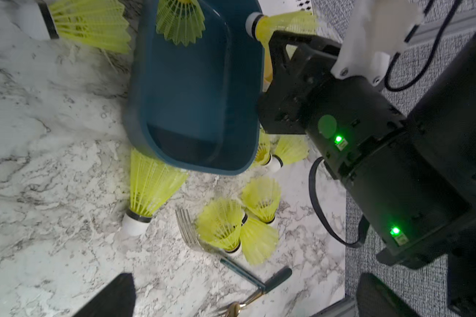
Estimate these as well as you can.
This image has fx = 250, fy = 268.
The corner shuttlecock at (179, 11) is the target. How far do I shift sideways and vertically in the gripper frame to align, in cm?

Move 7.5 cm left and 8.9 cm up.

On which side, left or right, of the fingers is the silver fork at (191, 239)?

I'd say left.

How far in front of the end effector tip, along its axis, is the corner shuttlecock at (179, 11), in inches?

That'd be 10.9 in.

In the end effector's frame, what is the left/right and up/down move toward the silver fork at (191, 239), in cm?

It's 6.4 cm left and 15.7 cm down in the gripper's frame.

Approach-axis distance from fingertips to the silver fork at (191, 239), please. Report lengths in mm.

About 170 mm.

